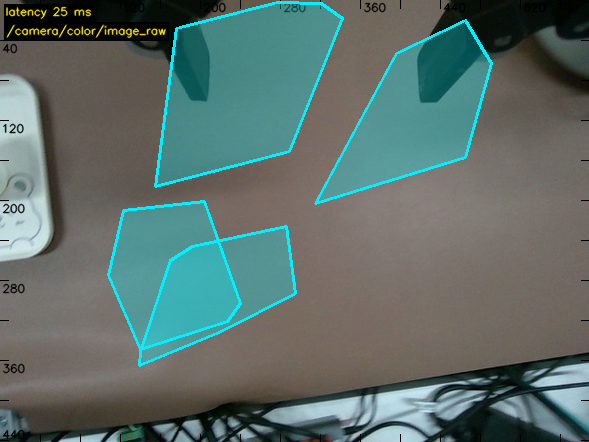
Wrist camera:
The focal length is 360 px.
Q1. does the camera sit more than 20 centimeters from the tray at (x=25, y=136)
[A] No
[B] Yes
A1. B

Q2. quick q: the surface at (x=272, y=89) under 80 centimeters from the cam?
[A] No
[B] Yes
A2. B

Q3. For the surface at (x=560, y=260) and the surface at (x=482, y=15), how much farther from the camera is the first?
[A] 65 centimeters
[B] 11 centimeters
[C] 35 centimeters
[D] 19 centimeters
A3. C

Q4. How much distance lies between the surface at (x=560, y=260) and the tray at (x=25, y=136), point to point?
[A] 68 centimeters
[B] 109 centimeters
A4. A

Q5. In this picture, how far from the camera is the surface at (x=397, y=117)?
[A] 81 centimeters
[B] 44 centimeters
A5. B

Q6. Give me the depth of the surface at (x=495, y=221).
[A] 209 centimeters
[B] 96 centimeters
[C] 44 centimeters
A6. C

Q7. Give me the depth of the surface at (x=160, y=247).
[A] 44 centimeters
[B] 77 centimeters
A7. A

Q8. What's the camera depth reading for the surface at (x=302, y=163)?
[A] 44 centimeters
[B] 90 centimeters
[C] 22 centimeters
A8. A

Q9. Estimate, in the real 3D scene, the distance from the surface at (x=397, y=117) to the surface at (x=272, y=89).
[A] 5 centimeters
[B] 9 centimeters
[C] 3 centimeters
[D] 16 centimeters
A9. D

